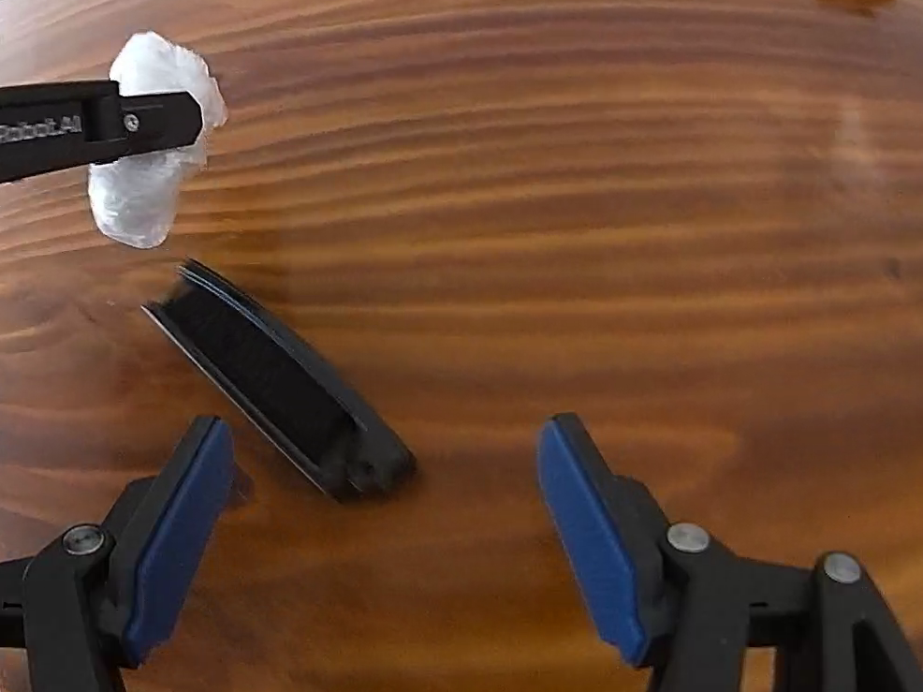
**To grasp the black comb, what opening width is needed? Give it in centimetres. Answer in JSON.**
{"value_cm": 2.6}

**How far away does the black comb sit from the point where this was shot? Give it in centimetres. Answer in JSON.**
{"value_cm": 15.3}

